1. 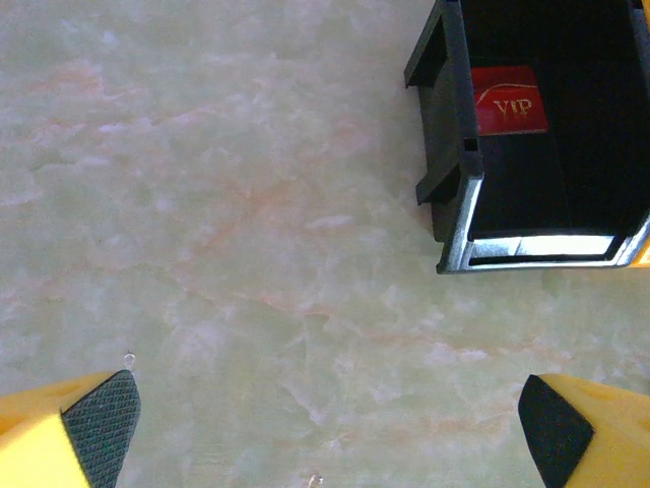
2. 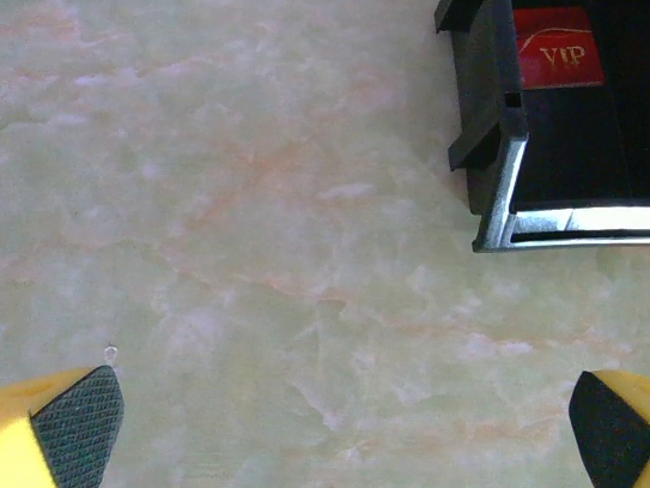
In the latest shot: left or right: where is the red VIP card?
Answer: right
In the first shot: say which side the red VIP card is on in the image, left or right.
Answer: right
